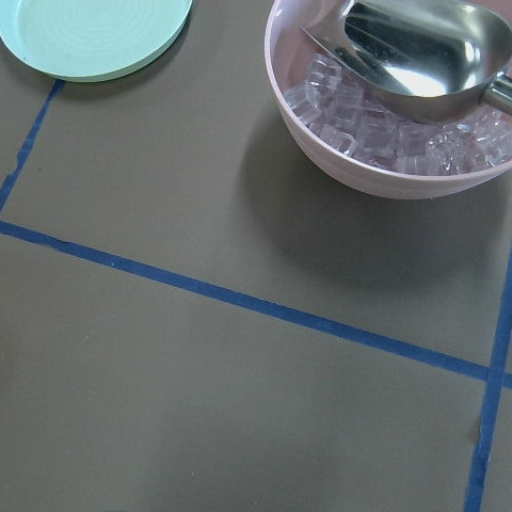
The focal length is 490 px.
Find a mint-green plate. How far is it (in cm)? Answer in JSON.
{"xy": [72, 40], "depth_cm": 45.1}
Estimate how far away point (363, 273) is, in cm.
36.7
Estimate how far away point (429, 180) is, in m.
0.288
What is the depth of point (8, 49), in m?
0.457
